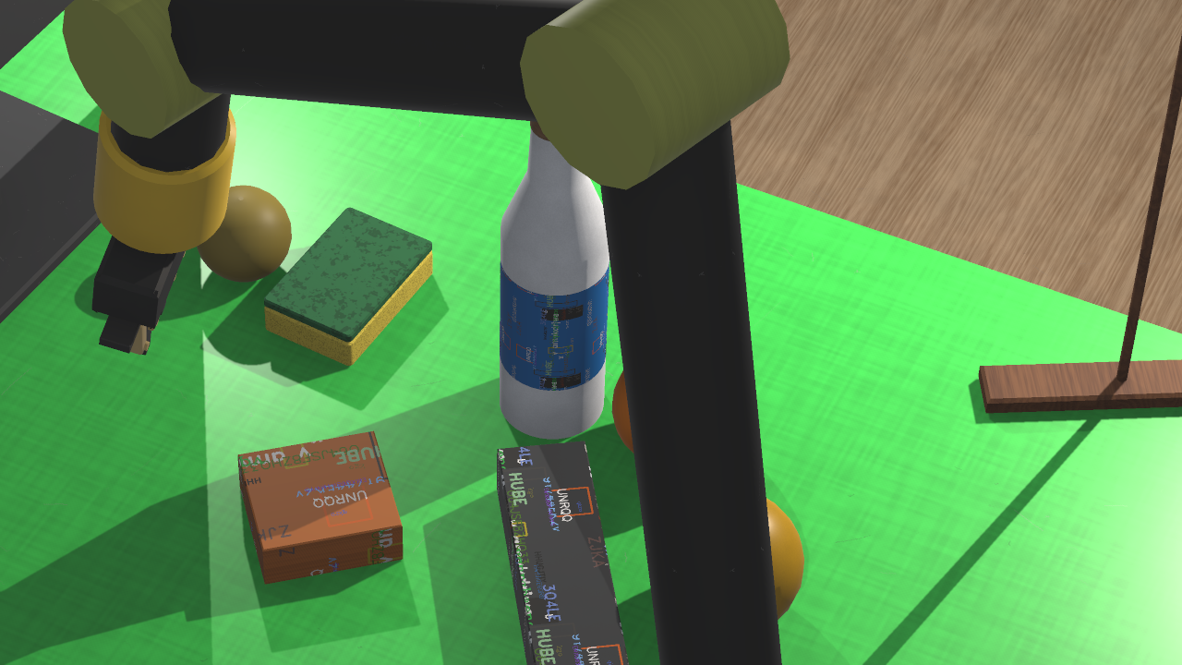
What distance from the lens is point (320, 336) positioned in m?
2.004

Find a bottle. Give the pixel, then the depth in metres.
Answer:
(553, 298), 1.894 metres

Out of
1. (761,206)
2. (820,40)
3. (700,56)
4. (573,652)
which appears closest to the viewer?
(700,56)

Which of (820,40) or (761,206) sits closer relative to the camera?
(761,206)

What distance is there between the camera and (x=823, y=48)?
3.526 m

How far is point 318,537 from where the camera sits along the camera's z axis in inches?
74.07

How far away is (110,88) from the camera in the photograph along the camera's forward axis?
1503 millimetres

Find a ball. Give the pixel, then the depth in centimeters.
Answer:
(248, 236), 201.7 centimeters

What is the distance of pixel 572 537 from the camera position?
1.878 m

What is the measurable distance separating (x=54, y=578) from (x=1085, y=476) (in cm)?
57.7

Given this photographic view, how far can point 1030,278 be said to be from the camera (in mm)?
3300

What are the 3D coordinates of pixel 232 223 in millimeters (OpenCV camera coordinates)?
(-208, -63, 2017)

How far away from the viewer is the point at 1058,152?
3.425m

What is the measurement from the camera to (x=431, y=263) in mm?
2056

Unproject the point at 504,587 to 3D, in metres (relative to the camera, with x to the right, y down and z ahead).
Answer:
(-0.047, 0.139, 1.897)

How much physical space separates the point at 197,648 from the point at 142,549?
78 millimetres

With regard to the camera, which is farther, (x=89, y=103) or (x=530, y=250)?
(x=89, y=103)

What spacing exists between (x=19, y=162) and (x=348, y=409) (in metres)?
0.283

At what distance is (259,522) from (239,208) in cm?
22.1
